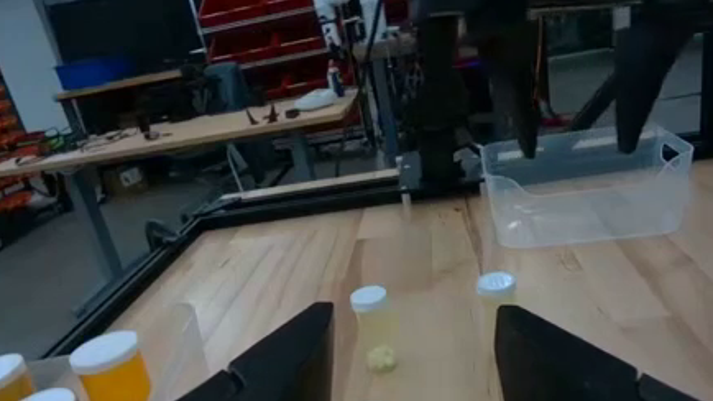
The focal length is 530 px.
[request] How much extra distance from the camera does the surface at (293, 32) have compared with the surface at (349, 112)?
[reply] around 1.44 meters
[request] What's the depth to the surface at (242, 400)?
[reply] around 0.06 meters
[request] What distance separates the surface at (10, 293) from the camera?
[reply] around 3.21 meters
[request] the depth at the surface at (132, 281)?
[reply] around 0.63 meters
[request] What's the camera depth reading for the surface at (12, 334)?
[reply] around 2.65 meters
